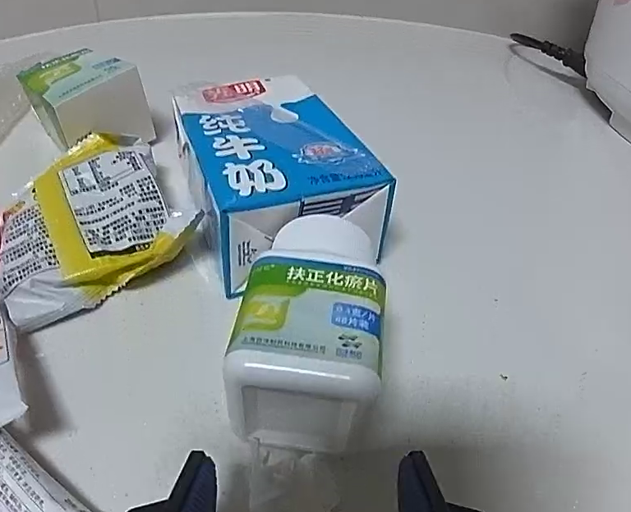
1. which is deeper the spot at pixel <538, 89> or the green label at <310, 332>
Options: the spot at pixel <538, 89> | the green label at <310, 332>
the spot at pixel <538, 89>
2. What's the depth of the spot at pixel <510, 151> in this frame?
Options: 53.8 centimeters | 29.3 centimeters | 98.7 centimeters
29.3 centimeters
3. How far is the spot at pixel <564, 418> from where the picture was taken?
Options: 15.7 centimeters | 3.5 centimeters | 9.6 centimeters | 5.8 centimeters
15.7 centimeters
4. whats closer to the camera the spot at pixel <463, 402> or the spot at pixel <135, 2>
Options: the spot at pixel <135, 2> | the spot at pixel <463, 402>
the spot at pixel <463, 402>
